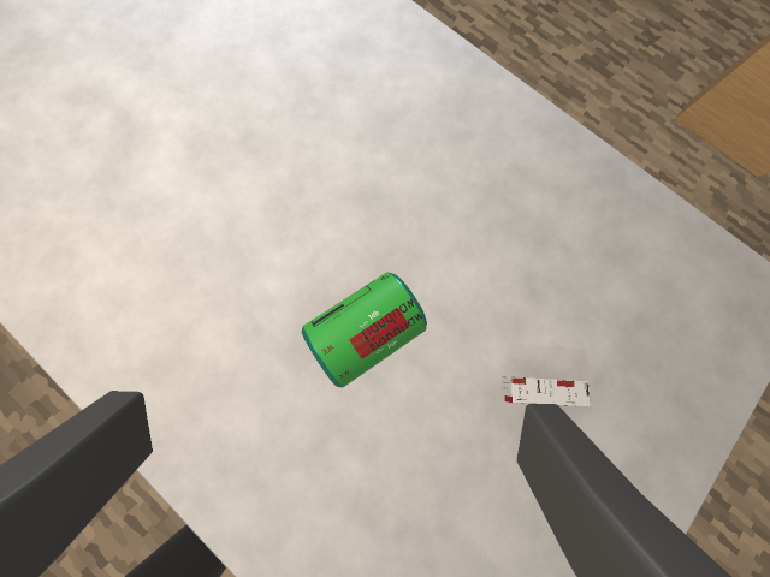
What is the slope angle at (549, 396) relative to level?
0 deg
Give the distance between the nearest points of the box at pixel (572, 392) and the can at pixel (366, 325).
0.104 m
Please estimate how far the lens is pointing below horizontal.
76 deg
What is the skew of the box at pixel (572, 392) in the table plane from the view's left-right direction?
3 deg
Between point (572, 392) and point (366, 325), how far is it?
0.230 m
